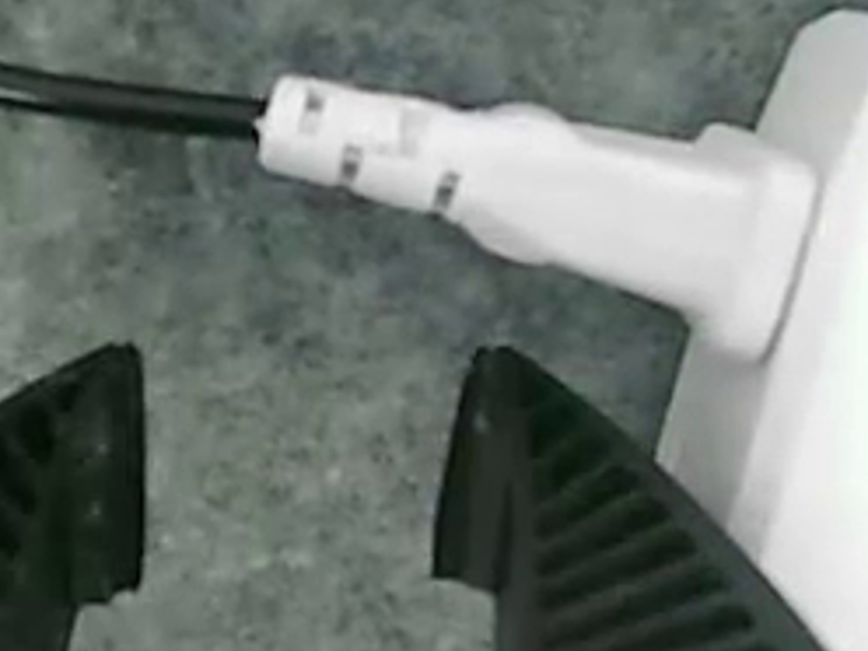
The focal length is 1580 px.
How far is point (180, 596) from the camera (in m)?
0.14
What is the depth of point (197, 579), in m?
0.14
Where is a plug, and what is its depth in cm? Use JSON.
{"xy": [568, 180], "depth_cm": 11.6}
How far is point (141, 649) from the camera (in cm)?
14.2
